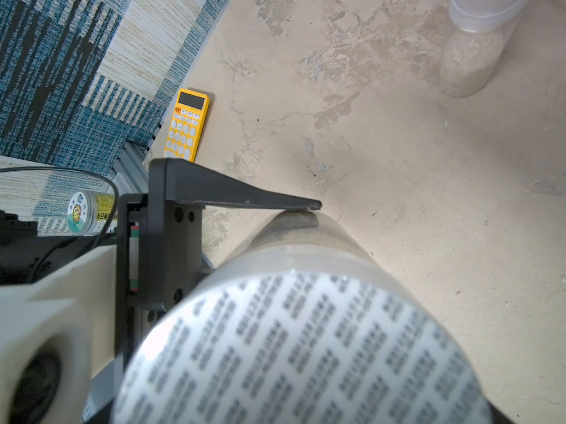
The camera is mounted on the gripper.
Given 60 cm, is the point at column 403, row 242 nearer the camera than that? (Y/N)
Y

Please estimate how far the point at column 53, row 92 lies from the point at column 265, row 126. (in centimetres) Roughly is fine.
40 cm

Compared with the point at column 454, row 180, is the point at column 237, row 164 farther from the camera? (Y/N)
Y

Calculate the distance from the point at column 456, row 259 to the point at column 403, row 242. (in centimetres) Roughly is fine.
6 cm

